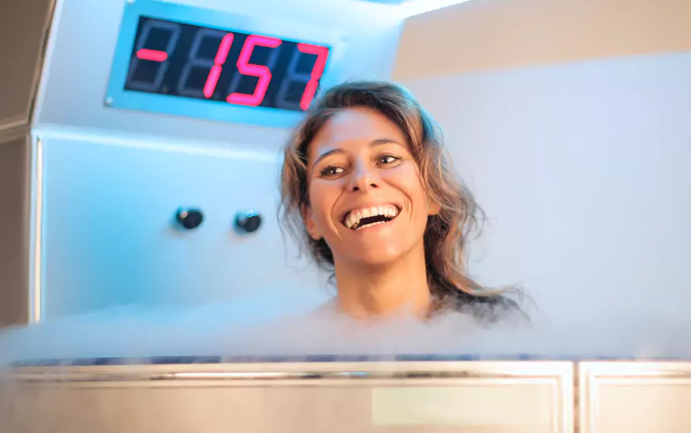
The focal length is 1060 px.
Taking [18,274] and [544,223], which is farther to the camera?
[544,223]

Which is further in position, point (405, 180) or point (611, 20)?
point (611, 20)

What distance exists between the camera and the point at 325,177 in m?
1.65

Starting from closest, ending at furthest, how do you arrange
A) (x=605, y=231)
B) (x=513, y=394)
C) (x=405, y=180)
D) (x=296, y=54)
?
(x=513, y=394)
(x=405, y=180)
(x=296, y=54)
(x=605, y=231)

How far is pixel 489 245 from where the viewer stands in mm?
2512

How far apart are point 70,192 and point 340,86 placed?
492 millimetres

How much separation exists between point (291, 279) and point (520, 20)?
773 mm

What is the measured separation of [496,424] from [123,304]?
2.90ft

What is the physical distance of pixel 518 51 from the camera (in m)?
2.42

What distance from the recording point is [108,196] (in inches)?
72.7

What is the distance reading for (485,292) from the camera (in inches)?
69.1

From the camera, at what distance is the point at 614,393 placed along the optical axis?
3.93 ft

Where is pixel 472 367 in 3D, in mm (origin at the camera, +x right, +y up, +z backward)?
(142, -170, -1186)

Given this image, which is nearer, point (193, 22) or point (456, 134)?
point (193, 22)

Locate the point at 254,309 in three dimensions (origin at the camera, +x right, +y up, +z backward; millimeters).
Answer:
(-156, -160, -1819)

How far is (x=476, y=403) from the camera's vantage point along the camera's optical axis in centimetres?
119

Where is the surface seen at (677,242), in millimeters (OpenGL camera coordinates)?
(725, -58, -2314)

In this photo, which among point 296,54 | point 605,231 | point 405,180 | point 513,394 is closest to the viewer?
point 513,394

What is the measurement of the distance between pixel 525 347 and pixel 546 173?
1228 millimetres

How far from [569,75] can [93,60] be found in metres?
1.18

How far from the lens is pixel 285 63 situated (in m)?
1.97

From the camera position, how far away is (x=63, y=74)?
1733 mm

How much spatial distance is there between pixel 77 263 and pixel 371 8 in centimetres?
72
